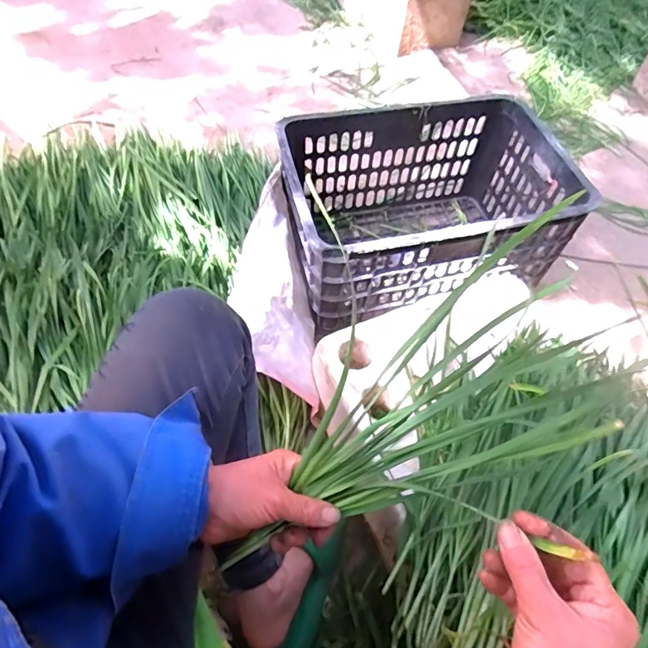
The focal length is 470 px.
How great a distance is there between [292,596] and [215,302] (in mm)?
412

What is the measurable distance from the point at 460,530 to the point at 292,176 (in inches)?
22.69

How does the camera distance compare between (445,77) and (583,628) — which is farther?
(445,77)

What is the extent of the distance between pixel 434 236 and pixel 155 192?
50.1 centimetres

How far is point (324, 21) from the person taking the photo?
5.052 ft

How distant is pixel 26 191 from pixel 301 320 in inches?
20.64

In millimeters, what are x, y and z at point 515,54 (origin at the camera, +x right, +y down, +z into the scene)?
(599, -844, 1468)

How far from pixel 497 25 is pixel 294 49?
67.6cm

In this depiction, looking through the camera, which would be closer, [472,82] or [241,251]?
[241,251]

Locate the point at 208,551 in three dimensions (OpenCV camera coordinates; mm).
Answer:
(-167, 329, 676)

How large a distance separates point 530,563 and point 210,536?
232 mm

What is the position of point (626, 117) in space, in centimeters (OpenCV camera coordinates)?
(85.6, -58.5, 132.7)

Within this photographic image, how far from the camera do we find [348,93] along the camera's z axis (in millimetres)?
1361

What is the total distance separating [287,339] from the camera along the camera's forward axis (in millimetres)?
729

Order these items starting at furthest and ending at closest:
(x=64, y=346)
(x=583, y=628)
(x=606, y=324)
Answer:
1. (x=606, y=324)
2. (x=64, y=346)
3. (x=583, y=628)

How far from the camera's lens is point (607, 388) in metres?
0.576

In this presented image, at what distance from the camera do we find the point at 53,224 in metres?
0.766

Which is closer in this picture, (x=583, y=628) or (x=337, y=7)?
(x=583, y=628)

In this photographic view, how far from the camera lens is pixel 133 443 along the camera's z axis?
35.2 centimetres

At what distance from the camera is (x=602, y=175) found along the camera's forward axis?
1.175 meters

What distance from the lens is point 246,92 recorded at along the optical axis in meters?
1.323

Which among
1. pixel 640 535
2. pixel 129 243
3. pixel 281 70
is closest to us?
pixel 640 535

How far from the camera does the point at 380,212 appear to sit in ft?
3.504
